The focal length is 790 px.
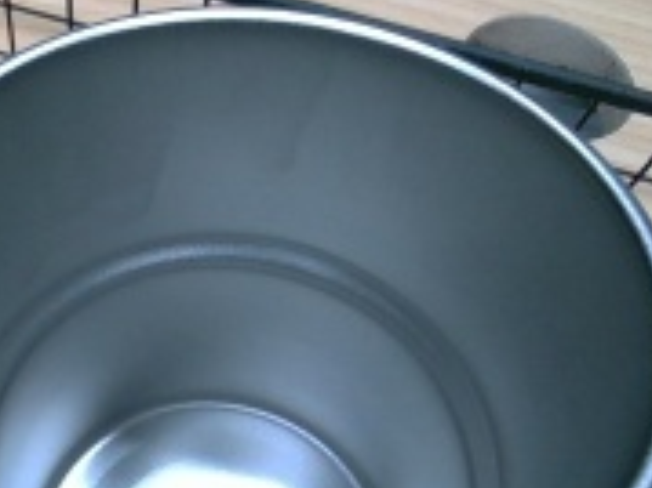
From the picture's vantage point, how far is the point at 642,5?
27.5 centimetres

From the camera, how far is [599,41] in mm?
261

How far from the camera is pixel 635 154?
23.9 centimetres

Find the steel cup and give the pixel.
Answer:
[249,409]

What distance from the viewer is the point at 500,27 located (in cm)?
25.7

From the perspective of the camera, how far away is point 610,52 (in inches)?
10.20
